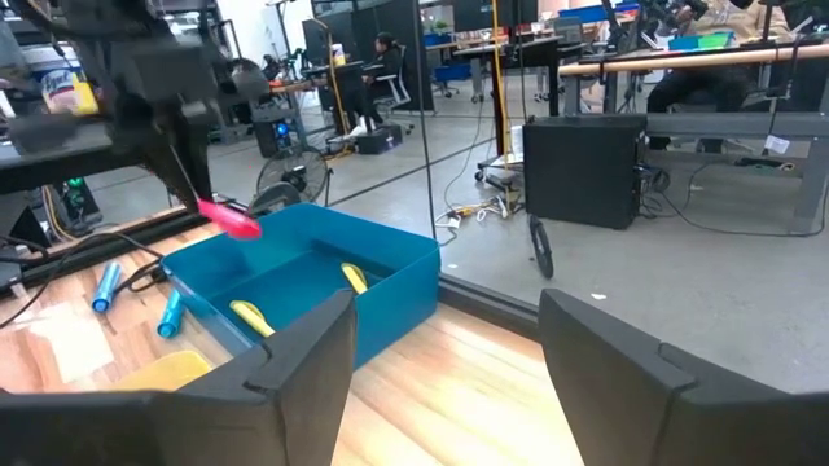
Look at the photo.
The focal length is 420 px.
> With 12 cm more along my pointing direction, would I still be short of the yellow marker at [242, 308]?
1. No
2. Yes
2
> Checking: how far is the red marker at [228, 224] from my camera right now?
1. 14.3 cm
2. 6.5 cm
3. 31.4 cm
3
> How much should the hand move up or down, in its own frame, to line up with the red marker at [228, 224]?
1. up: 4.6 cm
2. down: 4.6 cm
2
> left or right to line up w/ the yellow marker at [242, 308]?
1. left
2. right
1
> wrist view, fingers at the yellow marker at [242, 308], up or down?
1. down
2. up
1
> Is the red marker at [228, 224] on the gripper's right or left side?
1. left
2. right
1
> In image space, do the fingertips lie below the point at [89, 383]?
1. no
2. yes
1
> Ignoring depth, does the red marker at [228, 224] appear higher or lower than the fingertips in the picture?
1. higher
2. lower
1
